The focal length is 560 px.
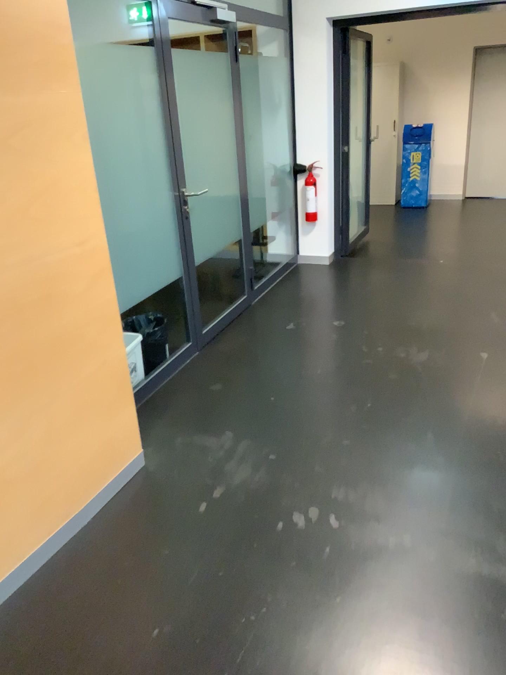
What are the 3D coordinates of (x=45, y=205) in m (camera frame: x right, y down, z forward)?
(-0.67, -0.41, 1.83)

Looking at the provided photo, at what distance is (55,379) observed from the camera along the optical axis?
1957mm

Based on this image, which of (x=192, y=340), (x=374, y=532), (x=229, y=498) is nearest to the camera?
(x=374, y=532)

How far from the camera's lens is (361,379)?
124 inches

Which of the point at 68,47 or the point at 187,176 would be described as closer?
the point at 68,47

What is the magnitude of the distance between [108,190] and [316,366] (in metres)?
1.53

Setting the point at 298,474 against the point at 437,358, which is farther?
the point at 437,358

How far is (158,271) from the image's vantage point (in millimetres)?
3184

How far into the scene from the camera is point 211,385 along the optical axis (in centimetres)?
320

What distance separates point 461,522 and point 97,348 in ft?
4.95

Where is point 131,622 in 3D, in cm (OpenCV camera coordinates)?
(-36, 89, 171)

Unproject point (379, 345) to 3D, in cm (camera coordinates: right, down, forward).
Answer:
(81, 10, 356)

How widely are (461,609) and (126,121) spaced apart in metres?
2.52

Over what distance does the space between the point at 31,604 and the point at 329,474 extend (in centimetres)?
122

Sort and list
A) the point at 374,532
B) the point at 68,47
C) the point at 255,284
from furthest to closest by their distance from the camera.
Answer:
the point at 255,284 > the point at 374,532 > the point at 68,47

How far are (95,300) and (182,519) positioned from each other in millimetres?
903

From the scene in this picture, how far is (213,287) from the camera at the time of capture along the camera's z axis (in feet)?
13.4

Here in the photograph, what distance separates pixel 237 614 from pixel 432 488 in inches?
37.9

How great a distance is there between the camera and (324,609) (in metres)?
1.73

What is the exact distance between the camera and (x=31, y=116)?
1745mm

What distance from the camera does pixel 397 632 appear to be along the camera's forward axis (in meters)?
1.64

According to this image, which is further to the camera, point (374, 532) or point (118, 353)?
point (118, 353)

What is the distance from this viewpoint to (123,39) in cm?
269
